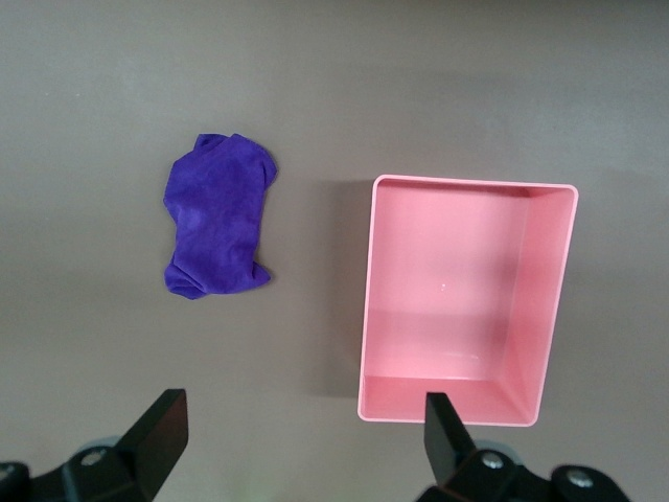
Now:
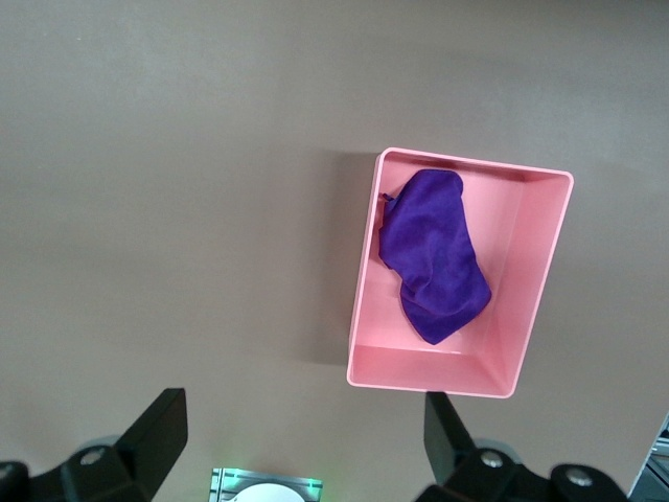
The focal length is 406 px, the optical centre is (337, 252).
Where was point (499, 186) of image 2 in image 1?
[502, 203]
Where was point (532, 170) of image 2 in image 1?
[534, 186]
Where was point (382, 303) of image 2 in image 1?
[391, 331]
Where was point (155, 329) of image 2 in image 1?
[165, 371]
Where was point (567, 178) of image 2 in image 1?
[571, 191]
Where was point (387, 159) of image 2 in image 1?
[382, 186]
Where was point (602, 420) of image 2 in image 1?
[642, 444]
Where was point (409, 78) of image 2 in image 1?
[399, 103]
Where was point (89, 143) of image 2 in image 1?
[91, 192]
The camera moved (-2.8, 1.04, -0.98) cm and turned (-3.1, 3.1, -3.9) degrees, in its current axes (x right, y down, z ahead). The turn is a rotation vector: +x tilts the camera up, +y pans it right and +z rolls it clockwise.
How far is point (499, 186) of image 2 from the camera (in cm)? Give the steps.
Same point in image 1: (502, 203)
Lens distortion: small
Without the rotation = (502, 203) rotated by (3.1, -3.1, 3.9) degrees = (482, 192)
Parallax in x = 482 − 499 = -17 px
Pixels from centre = 482 − 337 = 145 px
Depth = (focal length × move right − pixels from centre × move ahead) ÷ parallax = (406 × (-2.8) − 145 × (-0.98)) ÷ (-17) = (-1136.8 − (-142.1)) ÷ (-17) = -994.7 ÷ (-17) = 58.5 cm
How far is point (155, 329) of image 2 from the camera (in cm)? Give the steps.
Same point in image 1: (165, 371)
Lens distortion: small
Without the rotation = (165, 371) rotated by (3.1, -3.1, 3.9) degrees = (134, 337)
Parallax in x = 134 − 155 = -21 px
Pixels from centre = 134 − 337 = -203 px
Depth = (focal length × move right − pixels from centre × move ahead) ÷ parallax = (406 × (-2.8) − (-203) × (-0.98)) ÷ (-21) = (-1136.8 − 198.94) ÷ (-21) = -1335.74 ÷ (-21) = 63.6 cm
